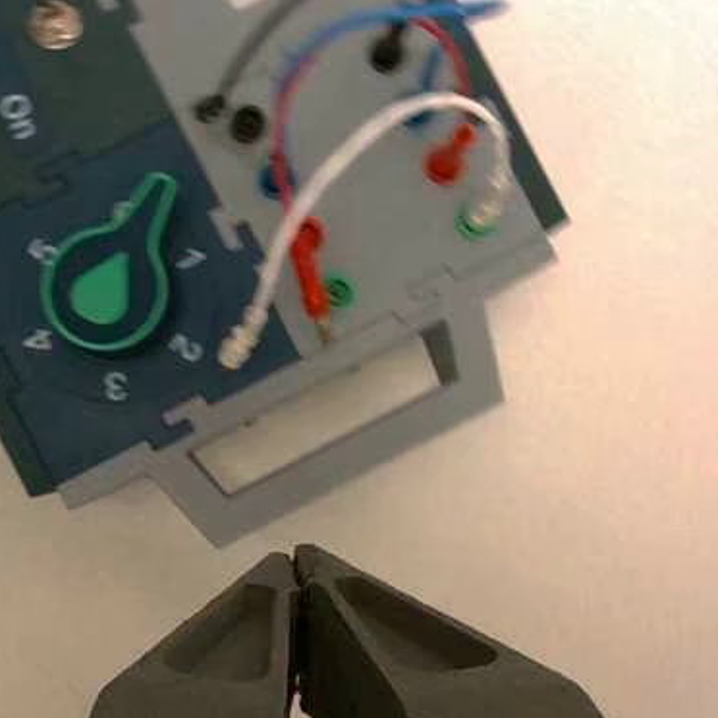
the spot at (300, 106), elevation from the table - 3 in.
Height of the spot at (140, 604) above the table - 0 in.
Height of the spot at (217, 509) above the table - 3 in.
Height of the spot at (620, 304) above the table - 0 in.
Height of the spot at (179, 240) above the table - 3 in.
